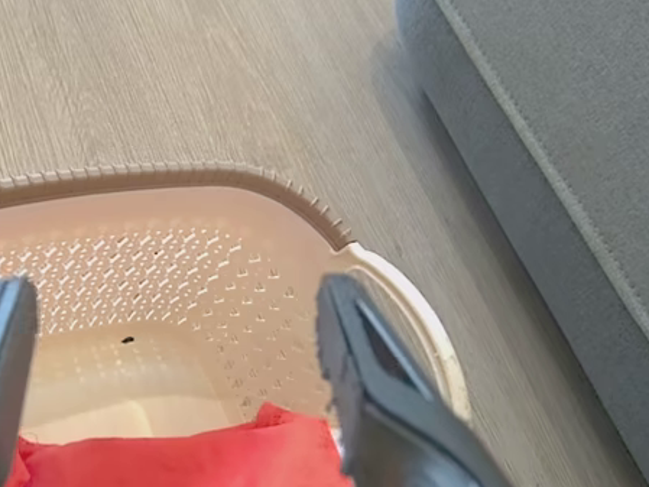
[request] The spot at (269, 213) is how far from the camera, in mm? Reply in plain English.
[reply] Approximately 356 mm.
[request] Depth of the spot at (152, 324) from the viewer, in mm? Reply in plain English.
[reply] Approximately 431 mm.
[request] Calculate the distance from the spot at (161, 237) to the spot at (437, 31). Measure in mm. Reply in plain English.
[reply] Around 318 mm, point to point.
[request] Now determine: the spot at (162, 155) or the spot at (205, 250), which is farther from the camera? Reply in plain English.
[reply] The spot at (162, 155) is further away.
[request] Estimate how far from the lens the spot at (161, 237) is. Measure in mm. Reply in plain English.
[reply] It's roughly 358 mm from the lens.
[request] Checking: how far is the spot at (376, 6) from the spot at (152, 324), in mm? Reply in plain English.
[reply] Just about 439 mm.
[request] Is the spot at (437, 31) in excess of 400 mm from the lens? Return a boolean.
[reply] true
